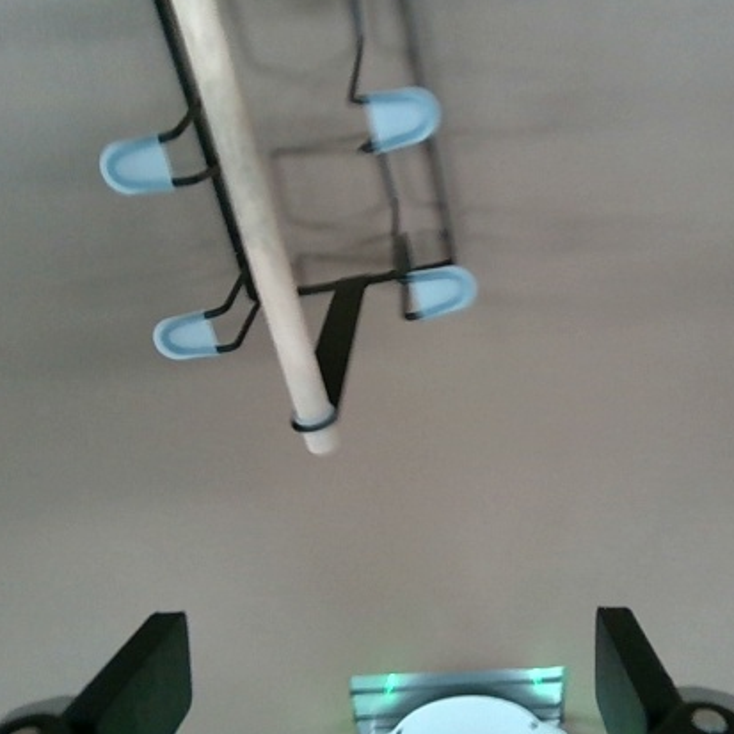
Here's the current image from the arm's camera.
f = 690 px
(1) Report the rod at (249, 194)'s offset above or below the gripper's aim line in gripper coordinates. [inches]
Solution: Shift 4.4 inches up.
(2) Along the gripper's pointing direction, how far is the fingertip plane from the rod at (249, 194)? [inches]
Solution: Something like 2.9 inches.
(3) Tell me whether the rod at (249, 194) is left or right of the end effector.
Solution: I'm going with left.
